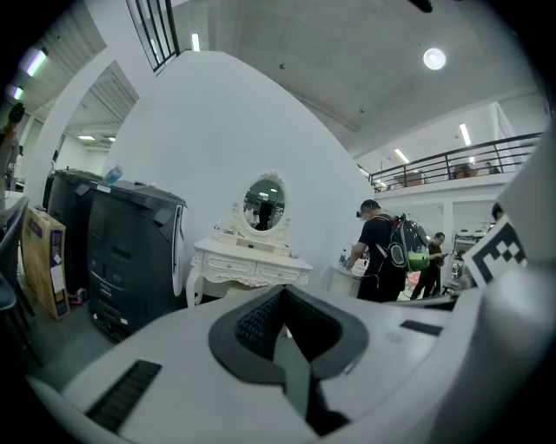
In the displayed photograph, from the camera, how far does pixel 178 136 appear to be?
1.045 metres

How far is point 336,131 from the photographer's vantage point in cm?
415.5

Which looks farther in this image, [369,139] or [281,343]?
[369,139]

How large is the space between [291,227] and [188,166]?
1266mm

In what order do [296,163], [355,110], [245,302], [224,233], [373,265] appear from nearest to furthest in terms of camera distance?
[245,302] < [373,265] < [224,233] < [296,163] < [355,110]

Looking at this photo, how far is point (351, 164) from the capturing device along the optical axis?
1.771 m

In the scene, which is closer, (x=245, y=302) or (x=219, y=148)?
(x=245, y=302)

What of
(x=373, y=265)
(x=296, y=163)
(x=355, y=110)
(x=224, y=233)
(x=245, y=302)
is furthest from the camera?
(x=355, y=110)

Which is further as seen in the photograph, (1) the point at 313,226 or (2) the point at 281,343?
(1) the point at 313,226

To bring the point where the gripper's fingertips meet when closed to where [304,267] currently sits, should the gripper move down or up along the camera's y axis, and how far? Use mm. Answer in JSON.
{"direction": "down", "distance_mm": 340}

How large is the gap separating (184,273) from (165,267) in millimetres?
476

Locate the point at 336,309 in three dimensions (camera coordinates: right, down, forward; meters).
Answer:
(0.035, 0.053, 0.067)

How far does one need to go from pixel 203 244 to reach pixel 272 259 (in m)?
0.557

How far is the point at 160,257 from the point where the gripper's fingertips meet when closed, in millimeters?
920

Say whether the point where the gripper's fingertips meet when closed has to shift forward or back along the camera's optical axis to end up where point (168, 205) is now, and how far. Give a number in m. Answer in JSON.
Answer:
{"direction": "forward", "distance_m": 0.538}

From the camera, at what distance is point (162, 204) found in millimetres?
588

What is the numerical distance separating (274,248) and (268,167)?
2.836 ft

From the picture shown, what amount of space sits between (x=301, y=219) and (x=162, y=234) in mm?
1308

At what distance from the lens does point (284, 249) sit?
1.321 metres

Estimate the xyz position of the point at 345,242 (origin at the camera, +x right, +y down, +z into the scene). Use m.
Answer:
(0.936, 0.297, 1.734)

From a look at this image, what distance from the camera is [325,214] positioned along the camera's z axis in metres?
1.617

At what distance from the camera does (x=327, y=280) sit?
1596 millimetres

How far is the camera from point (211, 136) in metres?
1.155

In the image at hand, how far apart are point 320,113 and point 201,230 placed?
5450 mm

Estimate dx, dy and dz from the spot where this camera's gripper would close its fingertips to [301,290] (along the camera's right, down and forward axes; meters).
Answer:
(0.010, 0.001, -0.014)

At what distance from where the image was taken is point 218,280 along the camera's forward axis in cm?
87.3

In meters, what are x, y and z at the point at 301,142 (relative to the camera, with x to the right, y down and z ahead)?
(0.283, -0.989, 1.484)
